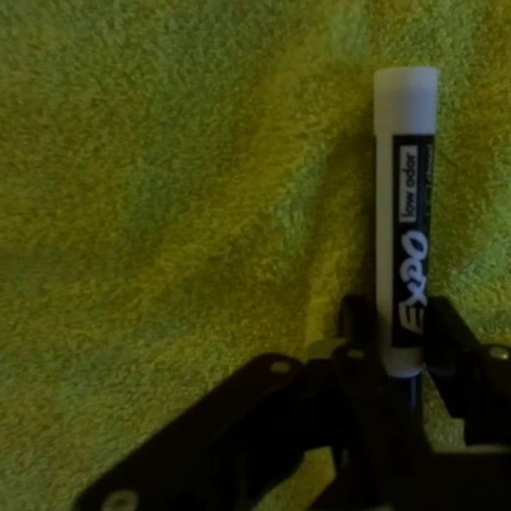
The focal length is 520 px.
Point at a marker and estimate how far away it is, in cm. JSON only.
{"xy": [405, 86], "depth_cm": 14.3}
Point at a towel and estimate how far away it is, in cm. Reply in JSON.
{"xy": [112, 151], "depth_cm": 16.7}
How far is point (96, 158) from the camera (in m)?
0.168
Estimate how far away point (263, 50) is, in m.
0.160
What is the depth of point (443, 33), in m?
0.157
